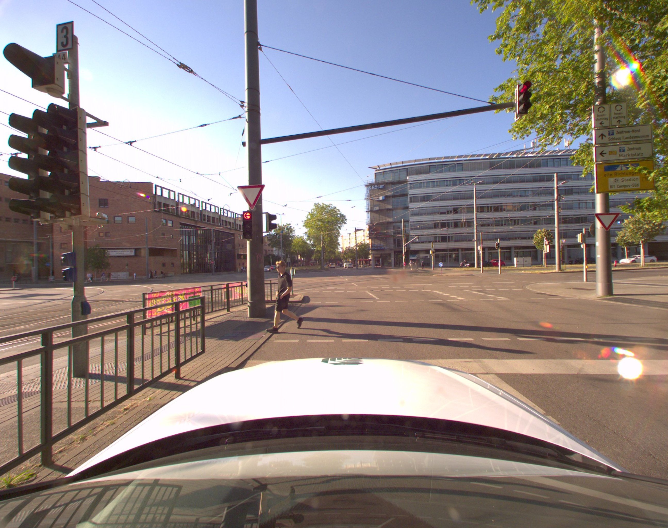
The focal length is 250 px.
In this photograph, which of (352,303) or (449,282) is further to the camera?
(449,282)

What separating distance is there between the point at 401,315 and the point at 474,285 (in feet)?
36.1

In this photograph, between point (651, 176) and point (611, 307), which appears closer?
point (611, 307)

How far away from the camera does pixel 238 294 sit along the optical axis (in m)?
9.21

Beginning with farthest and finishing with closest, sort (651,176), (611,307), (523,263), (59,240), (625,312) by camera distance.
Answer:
1. (59,240)
2. (523,263)
3. (651,176)
4. (611,307)
5. (625,312)

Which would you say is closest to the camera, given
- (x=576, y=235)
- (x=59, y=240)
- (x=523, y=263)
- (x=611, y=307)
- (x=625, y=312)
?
(x=625, y=312)

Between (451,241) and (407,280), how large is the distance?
1745 inches

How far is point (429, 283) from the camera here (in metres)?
17.9

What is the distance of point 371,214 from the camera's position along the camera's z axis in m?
64.7

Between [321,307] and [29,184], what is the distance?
7.08 meters

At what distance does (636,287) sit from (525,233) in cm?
5349

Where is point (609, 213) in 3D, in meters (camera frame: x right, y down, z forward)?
(11.00, -1.96, 10.14)

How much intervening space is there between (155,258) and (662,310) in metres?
67.8

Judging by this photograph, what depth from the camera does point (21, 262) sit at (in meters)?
44.3

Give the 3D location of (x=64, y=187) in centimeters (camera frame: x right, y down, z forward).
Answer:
(-349, -94, 318)

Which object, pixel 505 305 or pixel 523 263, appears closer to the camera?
pixel 505 305

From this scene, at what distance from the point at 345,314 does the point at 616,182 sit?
39.7 ft

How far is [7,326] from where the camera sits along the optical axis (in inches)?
303

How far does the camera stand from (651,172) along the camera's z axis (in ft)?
32.2

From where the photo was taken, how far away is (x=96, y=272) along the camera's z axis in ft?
153

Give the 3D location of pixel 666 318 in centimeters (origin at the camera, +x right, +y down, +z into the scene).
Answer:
(848, 143, 647)

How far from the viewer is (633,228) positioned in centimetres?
2639

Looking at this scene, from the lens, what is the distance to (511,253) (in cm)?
5871
